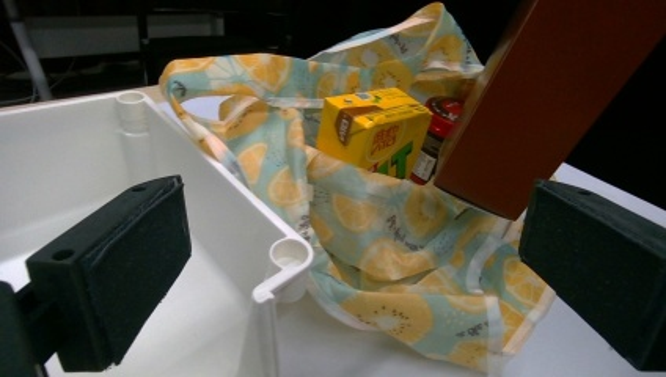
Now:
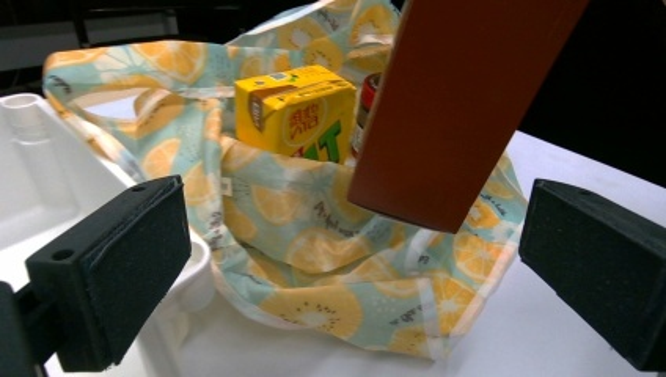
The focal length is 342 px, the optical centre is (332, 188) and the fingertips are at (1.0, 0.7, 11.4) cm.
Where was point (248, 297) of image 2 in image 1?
[332, 296]
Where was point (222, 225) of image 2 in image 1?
[310, 227]
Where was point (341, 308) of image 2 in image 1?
[414, 315]
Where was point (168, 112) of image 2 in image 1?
[255, 118]
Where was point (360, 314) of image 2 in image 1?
[430, 323]
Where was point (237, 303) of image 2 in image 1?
[322, 300]
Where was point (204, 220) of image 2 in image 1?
[294, 222]
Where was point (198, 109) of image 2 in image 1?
[280, 117]
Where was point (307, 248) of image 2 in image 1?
[378, 257]
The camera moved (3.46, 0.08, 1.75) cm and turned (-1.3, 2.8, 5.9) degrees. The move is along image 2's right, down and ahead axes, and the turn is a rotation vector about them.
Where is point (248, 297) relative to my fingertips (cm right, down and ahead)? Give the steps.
In image 1: (332, 296)
Lens distortion: small
Without the rotation = (332, 296) rotated by (1.3, -2.8, -5.9) degrees = (326, 288)
Shift in x = 326 − 248 = 78 px
Pixels from centre = 326 − 332 = -6 px
Depth = (focal length × move right − pixels from centre × move ahead) ÷ shift = (342 × 3.46 − (-6) × 1.75) ÷ 78 = (1183.32 − (-10.5)) ÷ 78 = 1193.82 ÷ 78 = 15.3 cm
Right of the camera = (x − centre x) × depth ÷ focal length = (248 − 332) × 15.3 ÷ 342 = -3.8 cm
Down from the camera = (y − centre y) × depth ÷ focal length = (297 − 188) × 15.3 ÷ 342 = 4.9 cm
Offset = (right, down, depth) − fingertips = (-3.8, 4.9, 15.3) − (1.0, 0.7, 11.4) = (-4.8, 4.2, 3.9) cm
If I closed now, would that point be between the fingertips? no
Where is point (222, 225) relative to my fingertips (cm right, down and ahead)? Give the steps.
In image 1: (310, 227)
Lens distortion: small
Without the rotation = (310, 227) rotated by (1.3, -2.8, -5.9) degrees = (297, 222)
Shift in x = 297 − 222 = 75 px
Pixels from centre = 297 − 332 = -35 px
Depth = (focal length × move right − pixels from centre × move ahead) ÷ shift = (342 × 3.46 − (-35) × 1.75) ÷ 75 = (1183.32 − (-61.25)) ÷ 75 = 1244.57 ÷ 75 = 16.6 cm
Right of the camera = (x − centre x) × depth ÷ focal length = (222 − 332) × 16.6 ÷ 342 = -5.3 cm
Down from the camera = (y − centre y) × depth ÷ focal length = (225 − 188) × 16.6 ÷ 342 = 1.8 cm
Offset = (right, down, depth) − fingertips = (-5.3, 1.8, 16.6) − (1.0, 0.7, 11.4) = (-6.3, 1.1, 5.2) cm
If I closed now, would that point be between the fingertips? no
